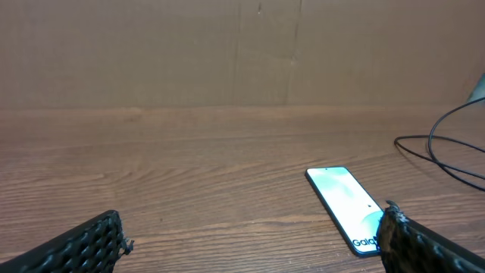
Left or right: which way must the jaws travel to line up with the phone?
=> Right
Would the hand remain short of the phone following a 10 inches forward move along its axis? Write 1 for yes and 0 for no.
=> 0
